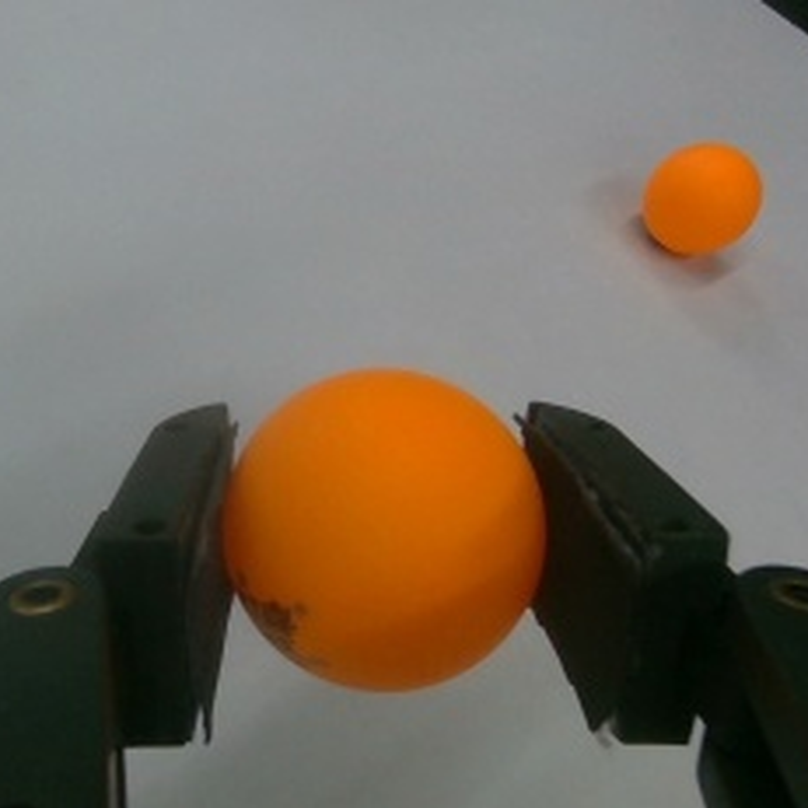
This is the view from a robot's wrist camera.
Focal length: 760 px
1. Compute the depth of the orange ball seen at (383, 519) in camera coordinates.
8cm.
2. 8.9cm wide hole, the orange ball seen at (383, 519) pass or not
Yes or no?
Yes.
